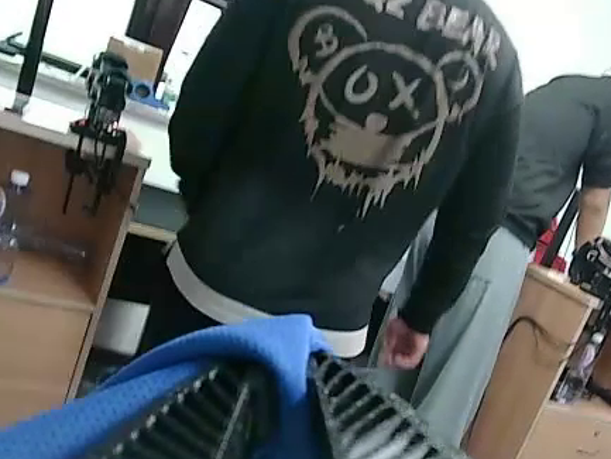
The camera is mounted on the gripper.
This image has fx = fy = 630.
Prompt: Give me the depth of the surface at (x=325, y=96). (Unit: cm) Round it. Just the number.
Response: 84

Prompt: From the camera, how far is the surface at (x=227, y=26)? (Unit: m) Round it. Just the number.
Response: 0.87

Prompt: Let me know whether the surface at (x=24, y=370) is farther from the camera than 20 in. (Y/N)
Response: Y.

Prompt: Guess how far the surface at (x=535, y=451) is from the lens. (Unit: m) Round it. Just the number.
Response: 1.68

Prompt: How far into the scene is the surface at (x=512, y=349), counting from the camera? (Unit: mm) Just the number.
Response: 1736

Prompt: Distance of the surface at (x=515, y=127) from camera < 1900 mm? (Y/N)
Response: Y.

